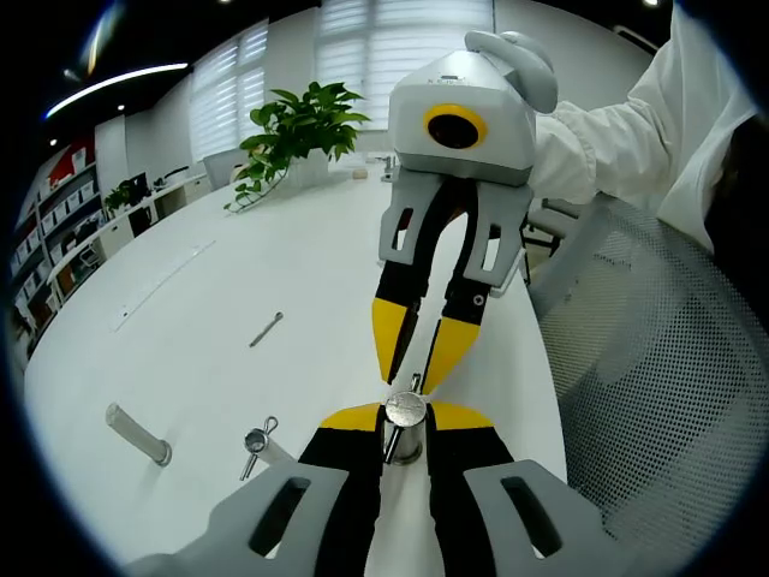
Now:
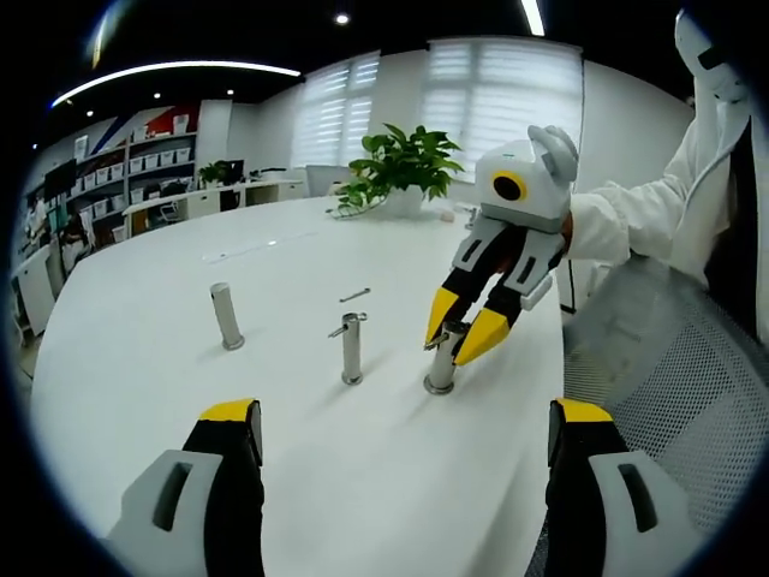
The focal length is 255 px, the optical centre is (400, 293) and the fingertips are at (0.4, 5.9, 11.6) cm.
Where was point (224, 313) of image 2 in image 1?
[134, 435]
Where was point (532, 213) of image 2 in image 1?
[495, 163]
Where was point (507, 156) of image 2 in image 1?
[448, 80]
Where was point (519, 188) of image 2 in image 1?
[476, 128]
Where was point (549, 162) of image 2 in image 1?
[517, 86]
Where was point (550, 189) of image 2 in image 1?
[524, 126]
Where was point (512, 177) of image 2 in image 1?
[463, 114]
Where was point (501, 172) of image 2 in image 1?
[442, 108]
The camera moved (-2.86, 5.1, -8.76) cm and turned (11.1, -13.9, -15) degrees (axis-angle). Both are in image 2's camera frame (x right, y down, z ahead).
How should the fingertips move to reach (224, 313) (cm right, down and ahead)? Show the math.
Same point in image 1: (134, 435)
Lens distortion: too large to triangulate
Depth by eye ≈ 19.5 cm
Right of the camera ≈ -16.3 cm
Down from the camera ≈ 1.9 cm
From the fingertips = (right, down, depth) − fingertips = (-16.3, 1.9, 19.5) − (0.4, 5.9, 11.6) = (-16.7, -4.0, 7.9) cm
If I closed now, would that point be between the fingertips? no
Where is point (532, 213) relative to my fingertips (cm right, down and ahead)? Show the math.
Same point in image 1: (495, 163)
Lens distortion: too large to triangulate
Depth by eye ≈ 16.9 cm
Right of the camera ≈ 10.0 cm
Down from the camera ≈ -6.1 cm
From the fingertips = (right, down, depth) − fingertips = (10.0, -6.1, 16.9) − (0.4, 5.9, 11.6) = (9.6, -12.0, 5.3) cm
If I closed now, would that point be between the fingertips? no
